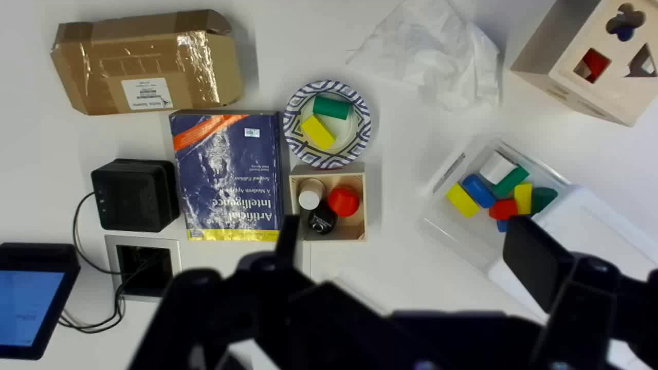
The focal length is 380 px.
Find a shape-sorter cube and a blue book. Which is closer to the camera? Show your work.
Shape-sorter cube: at (606, 77), depth ≈ 50.2 cm
Blue book: at (226, 175), depth ≈ 68.3 cm
Depths: 50.2 < 68.3
Closer: shape-sorter cube
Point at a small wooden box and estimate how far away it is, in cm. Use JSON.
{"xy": [361, 205], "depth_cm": 71.7}
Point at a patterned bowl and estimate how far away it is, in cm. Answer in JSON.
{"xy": [365, 126], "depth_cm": 64.7}
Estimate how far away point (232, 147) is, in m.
0.664
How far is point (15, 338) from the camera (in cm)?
68.8
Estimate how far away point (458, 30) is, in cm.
59.5
